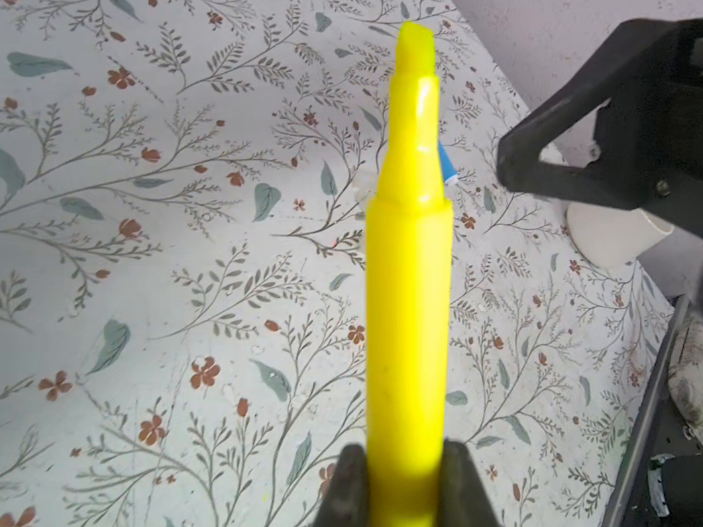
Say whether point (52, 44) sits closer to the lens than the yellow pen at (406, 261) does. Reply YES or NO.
NO
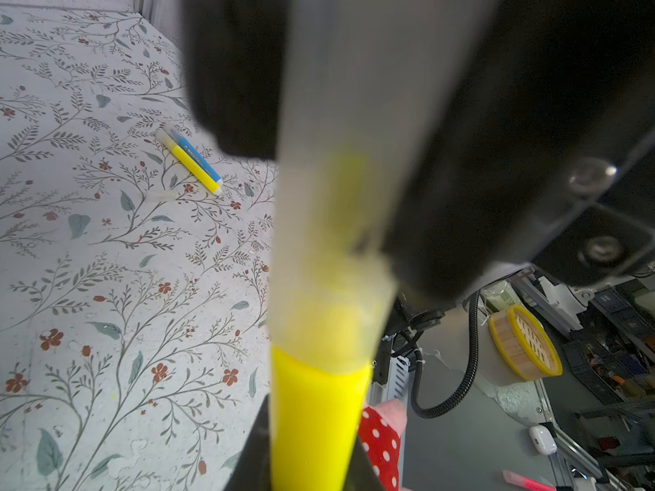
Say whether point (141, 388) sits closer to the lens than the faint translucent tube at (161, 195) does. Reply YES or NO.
YES
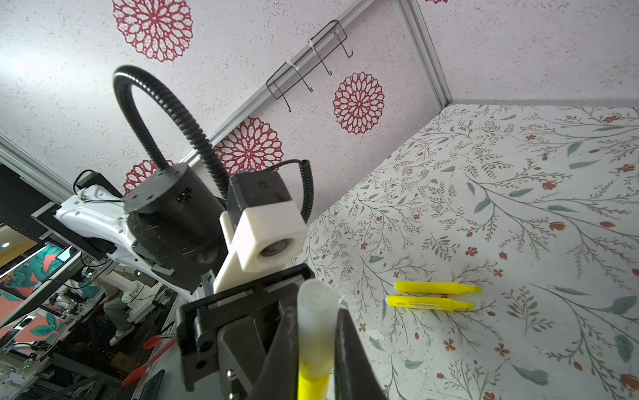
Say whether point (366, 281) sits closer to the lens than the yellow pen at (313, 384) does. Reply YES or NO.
NO
